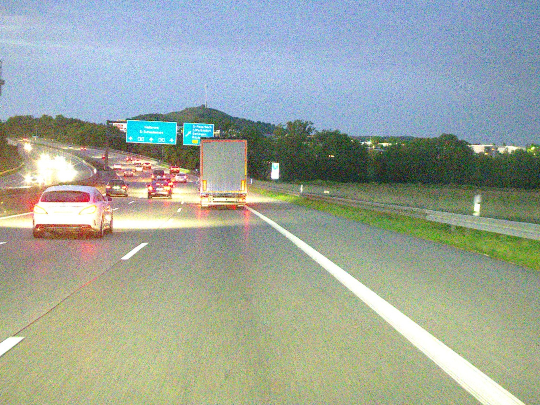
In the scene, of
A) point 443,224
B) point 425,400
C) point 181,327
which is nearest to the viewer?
point 425,400

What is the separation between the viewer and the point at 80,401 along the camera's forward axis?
7987 millimetres

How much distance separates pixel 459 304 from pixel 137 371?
20.3 ft

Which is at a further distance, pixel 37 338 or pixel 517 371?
pixel 37 338

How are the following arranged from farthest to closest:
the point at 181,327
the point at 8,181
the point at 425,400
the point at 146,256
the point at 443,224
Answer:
1. the point at 8,181
2. the point at 443,224
3. the point at 146,256
4. the point at 181,327
5. the point at 425,400

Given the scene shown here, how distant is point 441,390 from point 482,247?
59.3ft

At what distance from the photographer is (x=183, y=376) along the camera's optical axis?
9045mm

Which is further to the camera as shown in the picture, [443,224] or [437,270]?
[443,224]

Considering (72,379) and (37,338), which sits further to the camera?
(37,338)

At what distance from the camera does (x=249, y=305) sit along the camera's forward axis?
1411 centimetres

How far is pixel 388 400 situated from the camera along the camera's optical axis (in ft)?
26.7

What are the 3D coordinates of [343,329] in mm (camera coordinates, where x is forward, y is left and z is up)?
(11899, -758, -1297)

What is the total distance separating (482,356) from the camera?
10.2 meters

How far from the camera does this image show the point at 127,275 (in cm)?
1843

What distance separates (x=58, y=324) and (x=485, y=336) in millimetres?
4391

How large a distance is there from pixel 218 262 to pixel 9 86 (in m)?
38.6

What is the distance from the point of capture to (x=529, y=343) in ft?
36.4

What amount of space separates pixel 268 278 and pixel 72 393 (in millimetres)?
9822

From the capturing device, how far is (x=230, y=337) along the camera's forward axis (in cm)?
1131

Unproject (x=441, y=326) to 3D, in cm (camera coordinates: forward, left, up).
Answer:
(1231, -182, -131)

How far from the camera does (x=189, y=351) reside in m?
10.4

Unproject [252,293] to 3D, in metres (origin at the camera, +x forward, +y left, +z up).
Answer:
(15.76, 0.24, -1.23)

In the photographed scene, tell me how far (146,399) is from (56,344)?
290 cm
